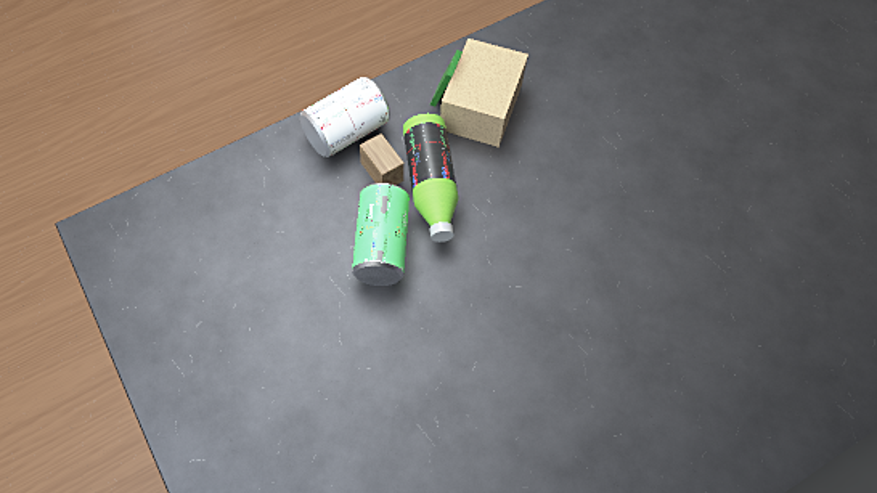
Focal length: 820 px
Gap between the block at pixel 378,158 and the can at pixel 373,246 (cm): 2.2
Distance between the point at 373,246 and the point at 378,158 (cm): 14.7
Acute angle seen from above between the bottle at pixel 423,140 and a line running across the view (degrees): 82
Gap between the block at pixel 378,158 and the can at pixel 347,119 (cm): 2.0
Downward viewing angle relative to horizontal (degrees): 62
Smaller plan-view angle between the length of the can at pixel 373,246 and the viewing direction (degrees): 2
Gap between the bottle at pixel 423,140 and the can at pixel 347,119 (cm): 2.5
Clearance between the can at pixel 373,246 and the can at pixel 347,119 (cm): 8.0
